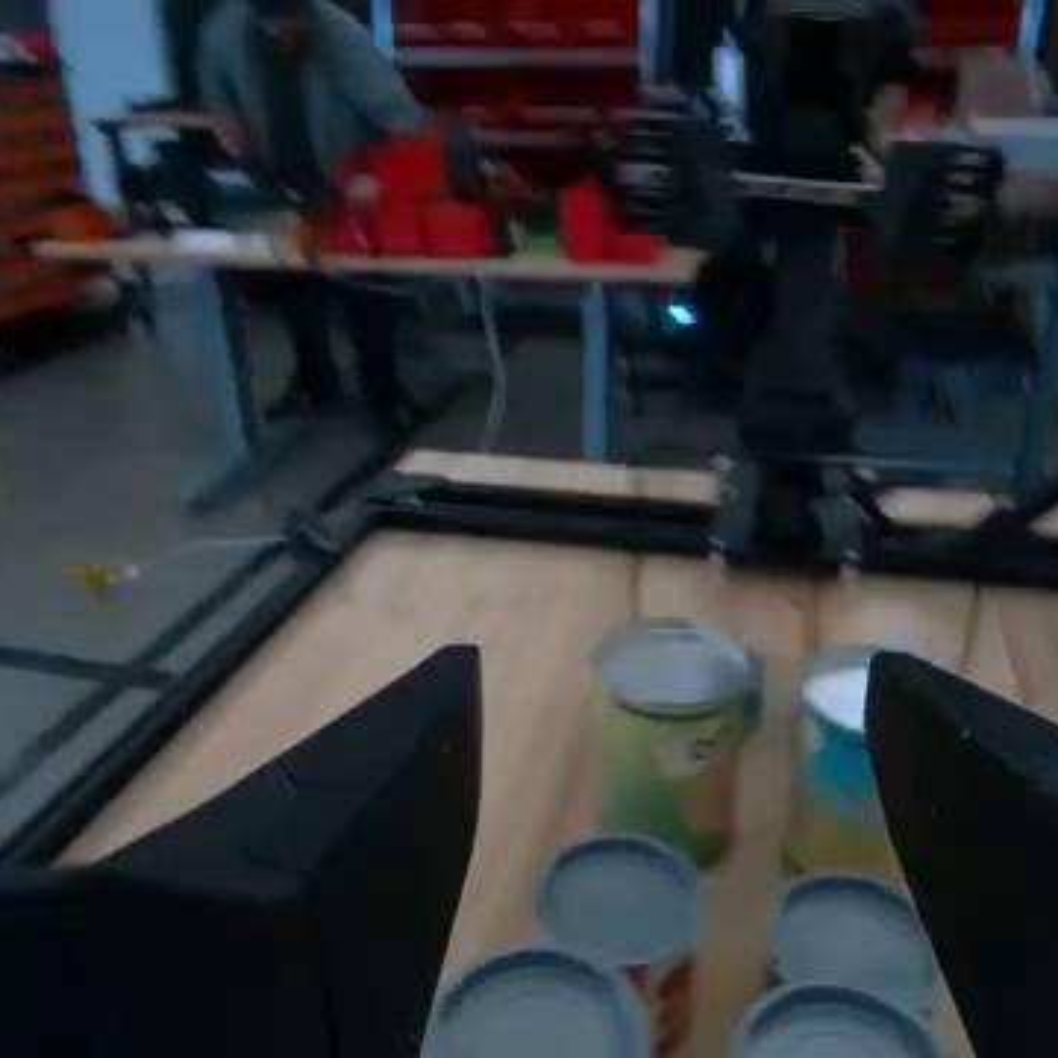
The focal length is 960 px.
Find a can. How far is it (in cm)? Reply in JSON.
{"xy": [618, 891], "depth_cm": 36.0}
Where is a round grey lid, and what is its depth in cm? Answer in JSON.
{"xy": [847, 930], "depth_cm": 34.6}
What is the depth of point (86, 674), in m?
2.23
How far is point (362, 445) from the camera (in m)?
3.57
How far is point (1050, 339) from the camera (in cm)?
230.9
